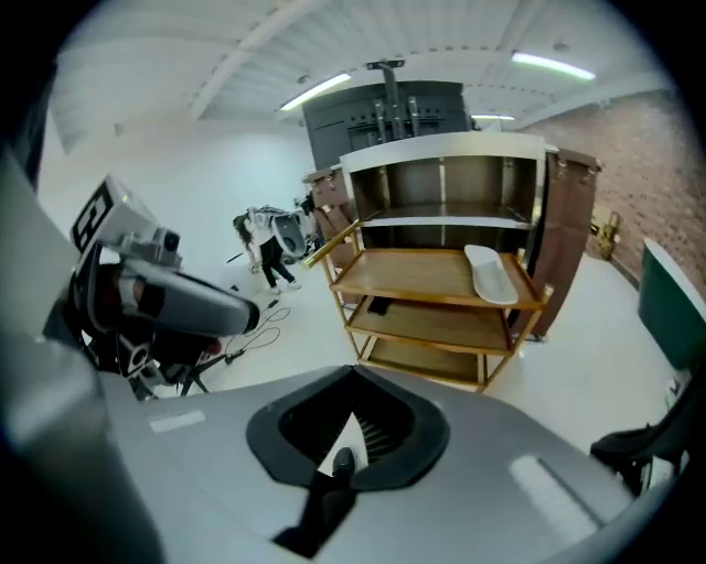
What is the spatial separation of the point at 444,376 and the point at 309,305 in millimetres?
1408

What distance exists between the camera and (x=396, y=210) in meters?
0.863

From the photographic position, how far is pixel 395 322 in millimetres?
674

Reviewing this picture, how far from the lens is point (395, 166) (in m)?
0.916

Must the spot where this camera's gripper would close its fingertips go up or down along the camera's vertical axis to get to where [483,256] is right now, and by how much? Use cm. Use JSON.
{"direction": "up", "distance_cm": 13.9}

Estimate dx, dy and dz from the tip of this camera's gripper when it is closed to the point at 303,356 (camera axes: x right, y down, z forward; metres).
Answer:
(-0.383, 0.534, 1.099)

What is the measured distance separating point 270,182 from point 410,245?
110.85 inches

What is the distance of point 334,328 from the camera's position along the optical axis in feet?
4.619

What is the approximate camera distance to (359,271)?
0.640 metres

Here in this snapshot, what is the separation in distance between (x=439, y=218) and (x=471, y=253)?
205 millimetres

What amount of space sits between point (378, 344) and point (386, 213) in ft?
2.770

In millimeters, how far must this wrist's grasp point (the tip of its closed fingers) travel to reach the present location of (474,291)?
463

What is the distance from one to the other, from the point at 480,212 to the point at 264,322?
200.0 centimetres

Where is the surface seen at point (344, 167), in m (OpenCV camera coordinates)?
(-0.041, -0.497, 0.646)

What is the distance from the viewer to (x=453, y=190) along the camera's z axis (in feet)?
2.733

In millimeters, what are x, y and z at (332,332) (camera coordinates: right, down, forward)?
(-182, 433, 1374)

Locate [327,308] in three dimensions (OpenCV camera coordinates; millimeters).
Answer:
(-273, 282, 1661)

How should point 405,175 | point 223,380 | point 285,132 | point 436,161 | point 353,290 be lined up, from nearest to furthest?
1. point 353,290
2. point 436,161
3. point 405,175
4. point 223,380
5. point 285,132

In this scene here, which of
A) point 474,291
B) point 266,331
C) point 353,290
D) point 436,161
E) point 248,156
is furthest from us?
point 248,156

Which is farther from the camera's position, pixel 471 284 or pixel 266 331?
pixel 266 331

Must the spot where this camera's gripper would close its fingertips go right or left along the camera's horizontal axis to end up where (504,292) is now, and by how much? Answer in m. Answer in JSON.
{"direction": "right", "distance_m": 0.411}

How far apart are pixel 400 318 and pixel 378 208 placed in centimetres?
69.3

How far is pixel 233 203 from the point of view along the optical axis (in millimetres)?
2135

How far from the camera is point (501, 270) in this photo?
0.417m

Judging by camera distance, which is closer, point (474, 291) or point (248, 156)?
point (474, 291)

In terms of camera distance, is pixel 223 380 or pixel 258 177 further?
pixel 258 177

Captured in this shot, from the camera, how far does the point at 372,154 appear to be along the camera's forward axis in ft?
1.850
